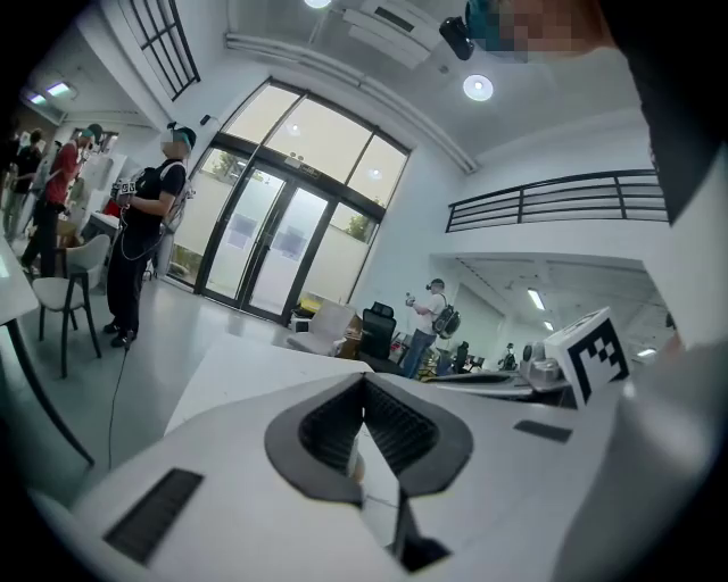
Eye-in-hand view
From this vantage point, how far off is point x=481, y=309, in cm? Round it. 446
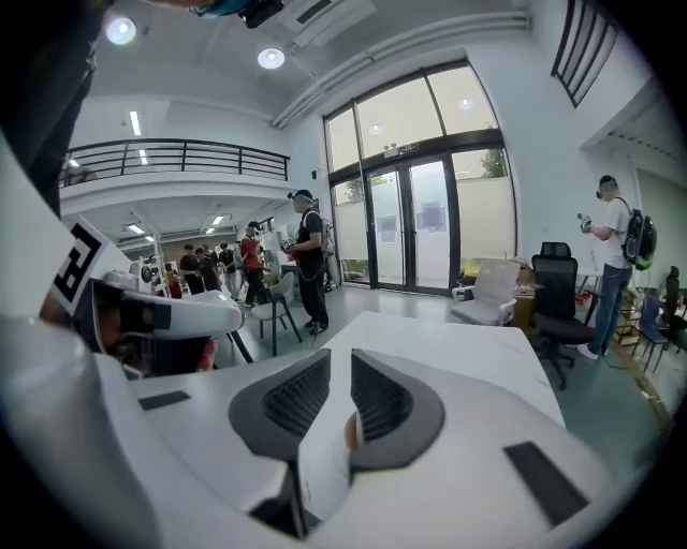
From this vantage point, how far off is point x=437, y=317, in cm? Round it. 200
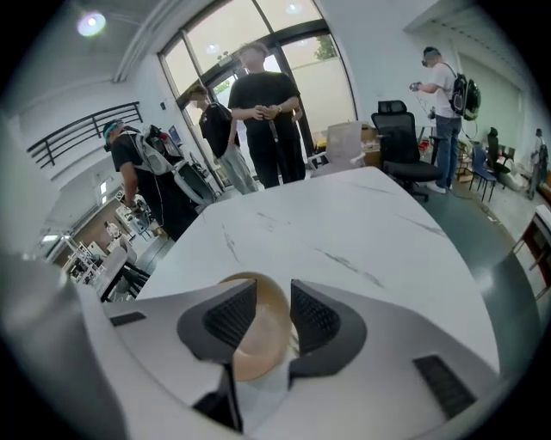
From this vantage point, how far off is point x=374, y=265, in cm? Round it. 15
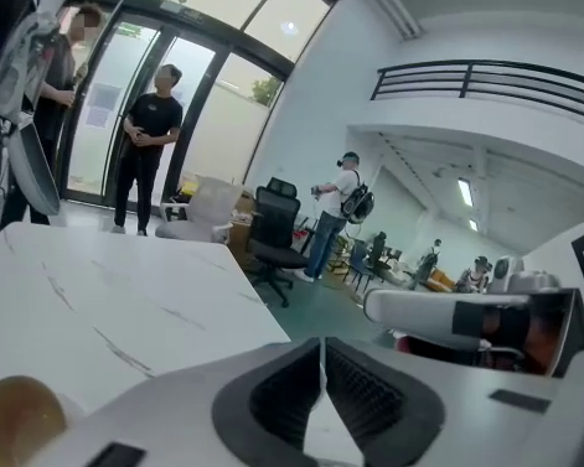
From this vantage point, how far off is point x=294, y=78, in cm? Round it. 228
